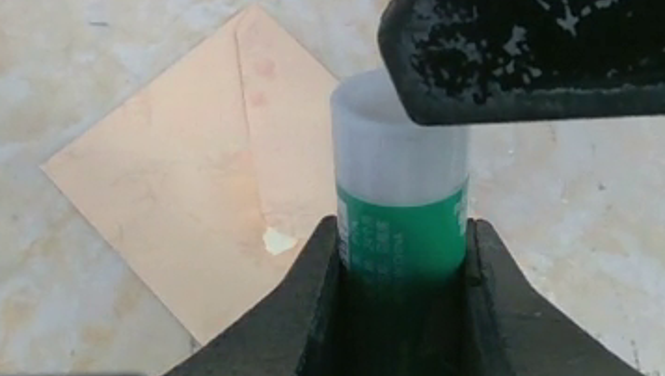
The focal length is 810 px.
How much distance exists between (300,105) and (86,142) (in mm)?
87

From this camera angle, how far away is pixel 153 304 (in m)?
0.314

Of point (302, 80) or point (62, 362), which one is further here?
point (302, 80)

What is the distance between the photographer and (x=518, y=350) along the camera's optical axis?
0.299ft

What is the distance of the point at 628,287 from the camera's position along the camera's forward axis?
0.318 metres

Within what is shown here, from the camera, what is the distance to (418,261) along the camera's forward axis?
114mm

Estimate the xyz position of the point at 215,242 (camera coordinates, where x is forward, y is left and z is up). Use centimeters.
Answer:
(32.0, 4.5, -2.1)

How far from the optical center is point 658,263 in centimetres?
32.1

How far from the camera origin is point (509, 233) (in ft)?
1.064

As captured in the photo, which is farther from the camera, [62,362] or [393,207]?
[62,362]

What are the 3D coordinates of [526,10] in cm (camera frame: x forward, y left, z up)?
(7.1, -1.8, 1.6)

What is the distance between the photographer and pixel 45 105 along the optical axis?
0.339 metres

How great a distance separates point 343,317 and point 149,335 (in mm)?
199

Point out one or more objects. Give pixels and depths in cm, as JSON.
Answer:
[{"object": "green glue stick", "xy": [403, 201], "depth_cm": 10.8}]

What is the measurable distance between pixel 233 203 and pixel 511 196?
113mm

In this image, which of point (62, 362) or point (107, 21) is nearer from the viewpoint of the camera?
point (62, 362)

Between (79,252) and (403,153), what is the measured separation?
241mm

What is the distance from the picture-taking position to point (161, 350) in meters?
0.308
